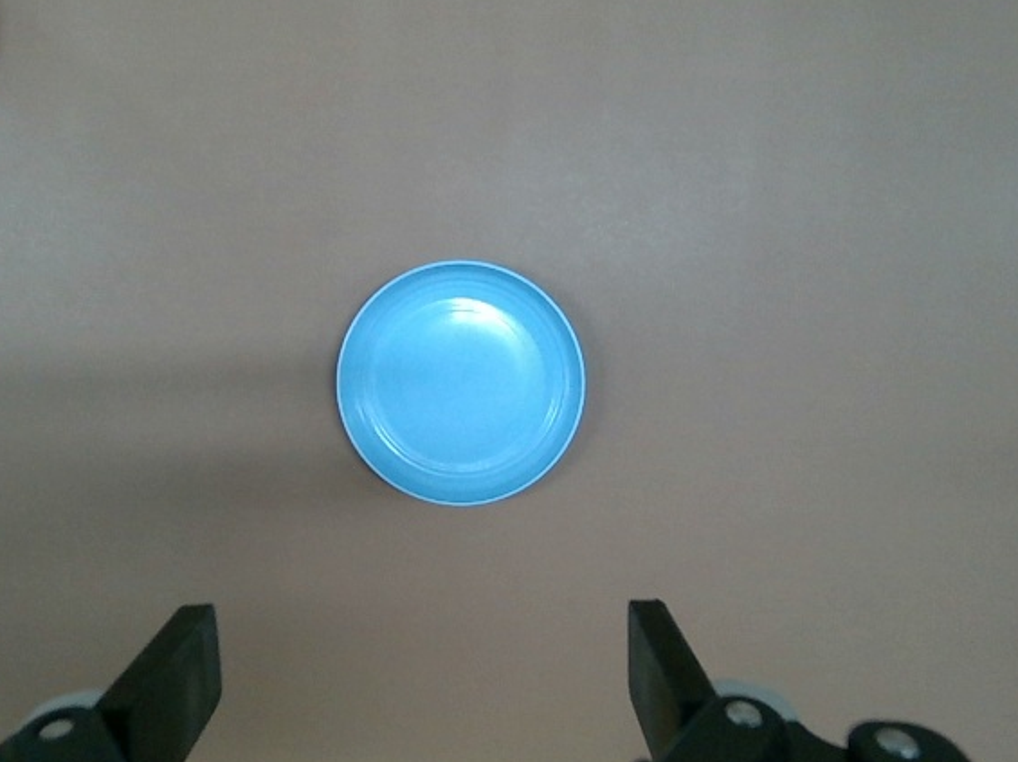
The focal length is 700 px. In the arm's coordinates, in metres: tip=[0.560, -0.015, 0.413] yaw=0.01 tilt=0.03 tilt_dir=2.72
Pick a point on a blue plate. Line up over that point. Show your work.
Blue plate: pixel (460, 359)
Spot straight below the gripper: (467, 379)
Error right in the picture ≈ -0.006 m
Error up in the picture ≈ 0.017 m
Picture right, in the arm's axes = (cos(yaw), sin(yaw)) = (cos(0.01), sin(0.01)) = (1.000, 0.010)
Picture up, in the arm's axes = (-sin(yaw), cos(yaw)) = (-0.010, 1.000)
Move = error right · picture right + error up · picture up = -0.006 · (1.000, 0.010) + 0.017 · (-0.010, 1.000) = (-0.006, 0.017) m
New position = tip + move = (0.560, -0.015) + (-0.006, 0.017) = (0.554, 0.002) m
Length of the move = √((-0.006)² + 0.017²) = 0.018 m
Lined up to begin with (within 0.02 m)? 0.018 < 0.02, so yes
